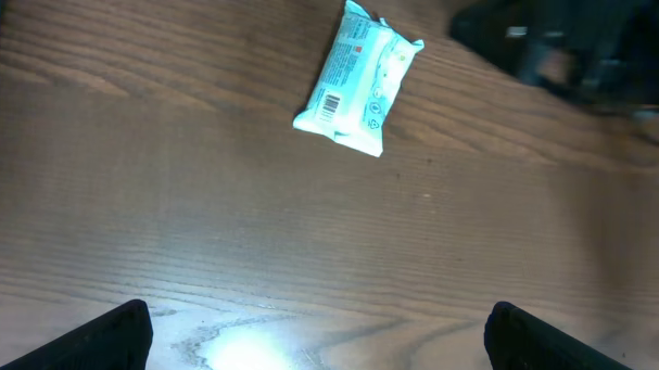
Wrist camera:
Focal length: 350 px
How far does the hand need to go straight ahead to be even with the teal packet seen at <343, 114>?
24.0 centimetres.
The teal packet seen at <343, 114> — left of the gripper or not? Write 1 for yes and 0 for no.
0
